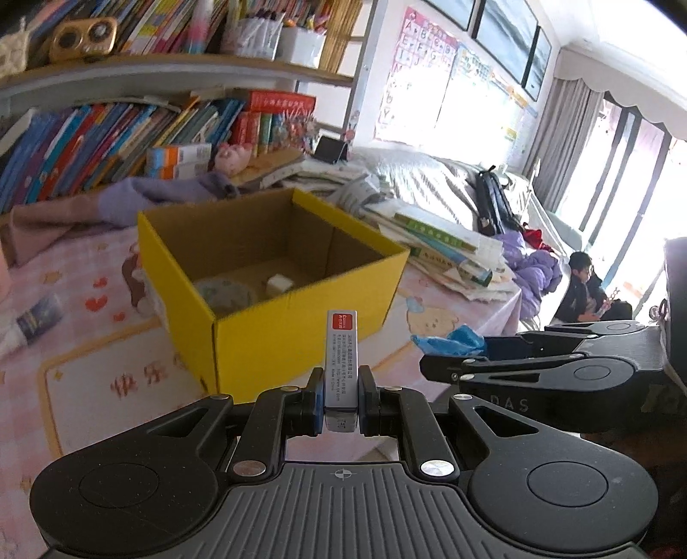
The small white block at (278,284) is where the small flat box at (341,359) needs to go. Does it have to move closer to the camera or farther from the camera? farther
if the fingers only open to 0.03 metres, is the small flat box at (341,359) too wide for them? No.
